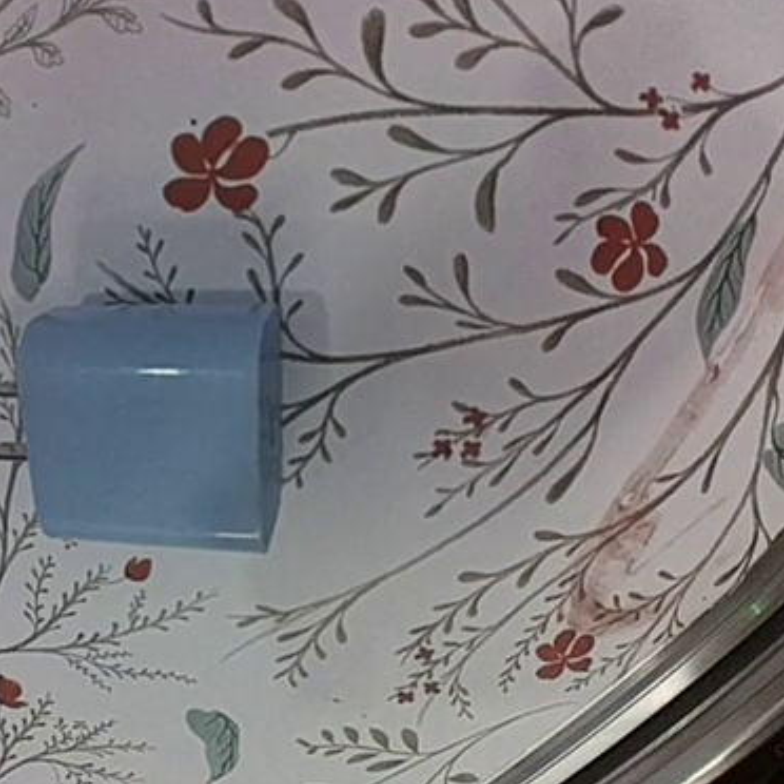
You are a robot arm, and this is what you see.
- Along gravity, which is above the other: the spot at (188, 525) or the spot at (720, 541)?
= spot at (188, 525)
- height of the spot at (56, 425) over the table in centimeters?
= 3
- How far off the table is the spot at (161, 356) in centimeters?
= 3
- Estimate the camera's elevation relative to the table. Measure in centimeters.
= 13
